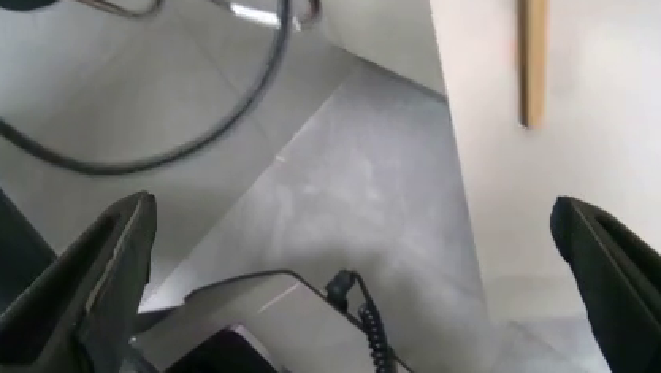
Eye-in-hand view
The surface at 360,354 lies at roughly 75.1 cm from the camera.
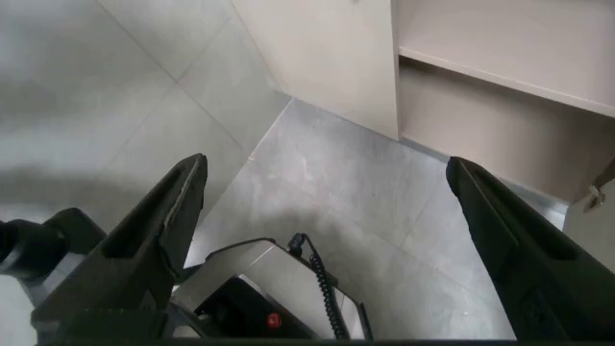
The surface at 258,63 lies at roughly 83.2 cm from the camera.
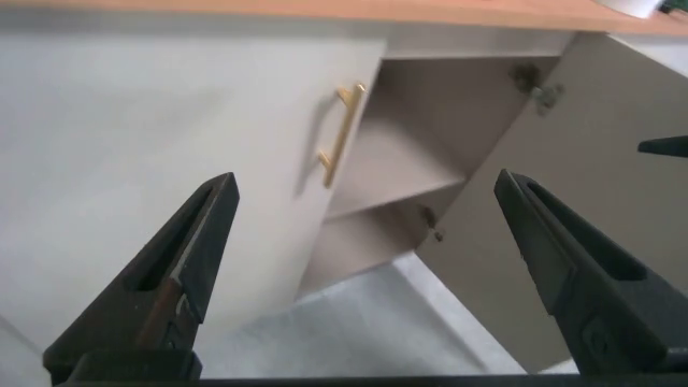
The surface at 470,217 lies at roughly 80.3 cm from the camera.
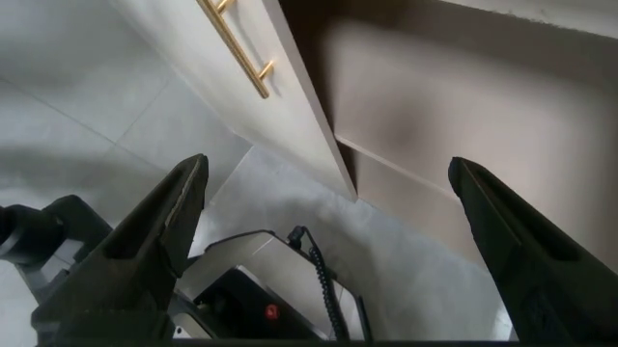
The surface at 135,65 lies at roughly 62.6 cm from the camera.
